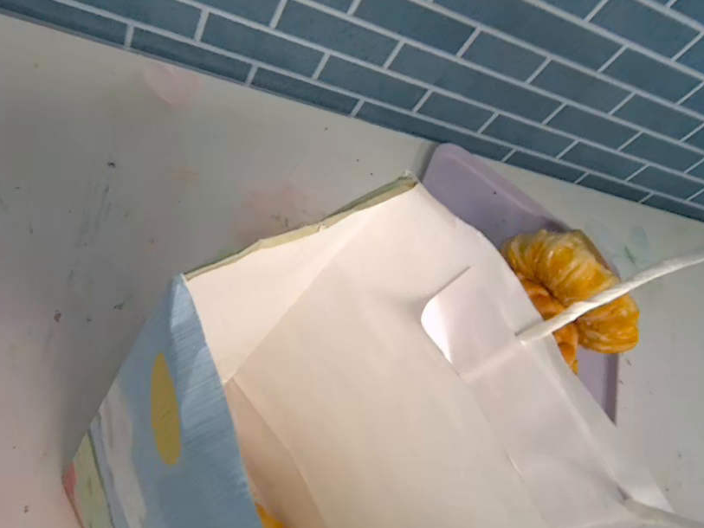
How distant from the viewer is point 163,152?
503 millimetres

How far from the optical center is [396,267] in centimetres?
21.9

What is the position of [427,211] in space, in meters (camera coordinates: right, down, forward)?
(0.026, -0.017, 0.215)

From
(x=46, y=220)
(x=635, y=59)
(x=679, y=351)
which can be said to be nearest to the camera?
(x=46, y=220)

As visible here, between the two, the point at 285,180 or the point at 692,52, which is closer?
the point at 285,180

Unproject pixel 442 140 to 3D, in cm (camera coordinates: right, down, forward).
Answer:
(10.5, -13.6, 71.5)

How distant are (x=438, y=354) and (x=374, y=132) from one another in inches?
16.97

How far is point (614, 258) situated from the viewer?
768 millimetres

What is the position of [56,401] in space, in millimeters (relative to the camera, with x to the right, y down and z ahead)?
(-196, 85, 373)

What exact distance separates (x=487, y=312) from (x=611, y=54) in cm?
50.2

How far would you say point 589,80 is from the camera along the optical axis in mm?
656

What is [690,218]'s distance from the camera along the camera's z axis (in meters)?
0.933

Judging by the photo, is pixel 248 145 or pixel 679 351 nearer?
pixel 248 145

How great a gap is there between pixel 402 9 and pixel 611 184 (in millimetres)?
433

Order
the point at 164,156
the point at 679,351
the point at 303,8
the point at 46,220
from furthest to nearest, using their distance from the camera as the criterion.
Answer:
the point at 679,351, the point at 303,8, the point at 164,156, the point at 46,220

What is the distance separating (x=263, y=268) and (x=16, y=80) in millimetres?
402

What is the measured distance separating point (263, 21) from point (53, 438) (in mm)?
379

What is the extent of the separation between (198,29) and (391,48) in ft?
0.622

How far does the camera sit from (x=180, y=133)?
1.708ft

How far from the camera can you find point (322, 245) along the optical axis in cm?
20.2

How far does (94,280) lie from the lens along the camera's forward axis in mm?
422

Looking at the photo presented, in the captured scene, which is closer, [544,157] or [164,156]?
[164,156]

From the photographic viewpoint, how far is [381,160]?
624 millimetres
